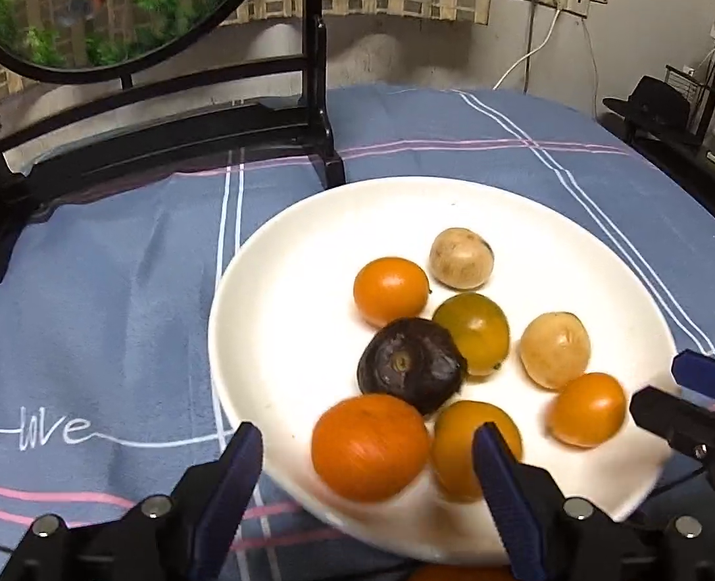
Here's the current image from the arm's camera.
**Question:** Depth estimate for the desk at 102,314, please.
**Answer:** ~0.225 m

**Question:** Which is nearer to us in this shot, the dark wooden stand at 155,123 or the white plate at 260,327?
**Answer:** The white plate

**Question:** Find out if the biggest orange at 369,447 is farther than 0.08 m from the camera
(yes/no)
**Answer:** Yes

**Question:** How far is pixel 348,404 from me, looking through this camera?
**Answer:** ~0.144 m

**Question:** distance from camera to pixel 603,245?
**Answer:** ~0.240 m

